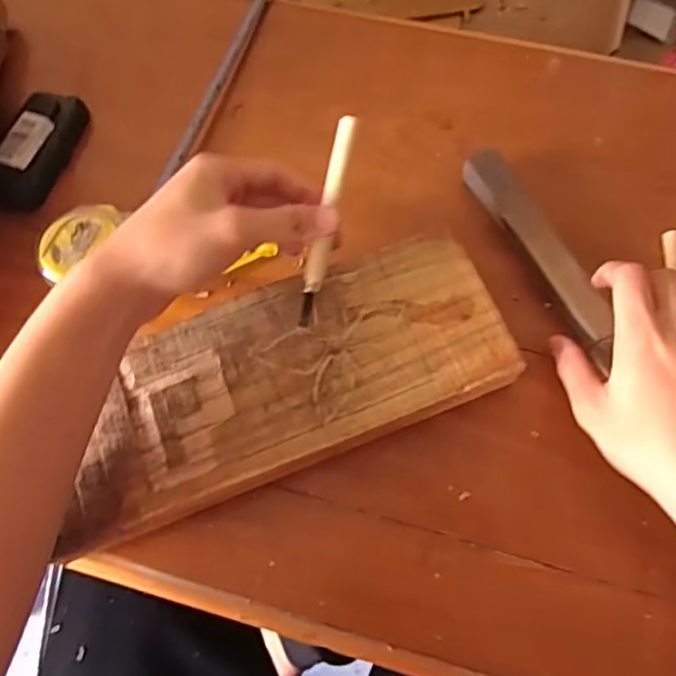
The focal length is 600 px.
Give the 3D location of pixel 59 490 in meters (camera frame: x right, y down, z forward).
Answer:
(-0.140, 0.075, 0.307)

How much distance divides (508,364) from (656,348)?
0.272 feet

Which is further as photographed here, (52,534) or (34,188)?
(34,188)

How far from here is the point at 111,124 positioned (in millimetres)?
495

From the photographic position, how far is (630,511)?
376mm

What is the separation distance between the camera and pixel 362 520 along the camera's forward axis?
1.254 ft

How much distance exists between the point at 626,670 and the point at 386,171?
0.366m

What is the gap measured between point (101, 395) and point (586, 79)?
0.454 m

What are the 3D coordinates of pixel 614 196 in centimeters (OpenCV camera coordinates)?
(21.8, -11.2, 46.5)

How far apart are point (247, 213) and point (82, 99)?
0.279 metres

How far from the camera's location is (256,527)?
38.0 centimetres

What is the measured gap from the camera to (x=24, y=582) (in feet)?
0.980

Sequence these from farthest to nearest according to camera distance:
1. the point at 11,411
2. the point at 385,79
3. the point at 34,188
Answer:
1. the point at 385,79
2. the point at 34,188
3. the point at 11,411

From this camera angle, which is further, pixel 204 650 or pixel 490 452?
pixel 204 650

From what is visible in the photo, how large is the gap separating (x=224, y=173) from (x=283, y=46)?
248 millimetres

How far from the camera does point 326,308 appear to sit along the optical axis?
389mm

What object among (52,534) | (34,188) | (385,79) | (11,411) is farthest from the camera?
(385,79)

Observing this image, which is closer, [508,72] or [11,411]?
[11,411]

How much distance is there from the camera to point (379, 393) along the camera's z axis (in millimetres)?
371

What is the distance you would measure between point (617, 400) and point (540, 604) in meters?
0.130

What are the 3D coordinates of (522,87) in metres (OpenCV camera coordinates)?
(0.157, -0.214, 0.494)

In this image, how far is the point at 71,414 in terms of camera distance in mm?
300

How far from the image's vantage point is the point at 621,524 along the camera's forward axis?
1.231 feet
